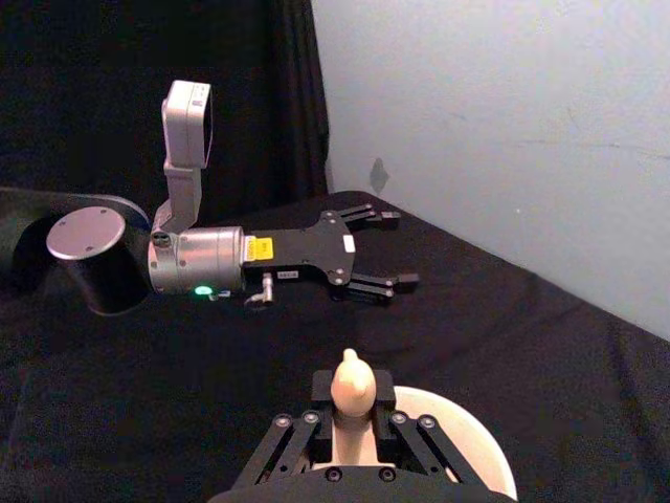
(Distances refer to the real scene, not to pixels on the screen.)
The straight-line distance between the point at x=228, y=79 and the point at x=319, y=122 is 21 centimetres.
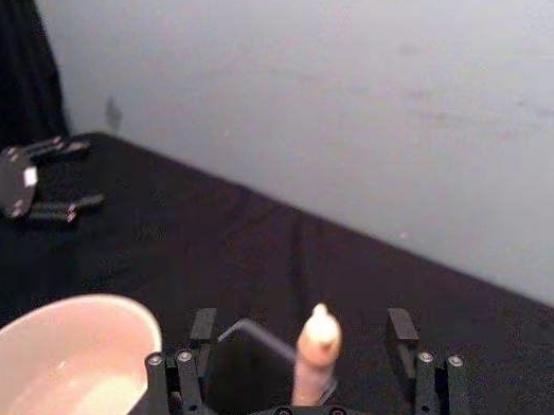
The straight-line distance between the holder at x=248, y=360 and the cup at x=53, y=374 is 18 centimetres.
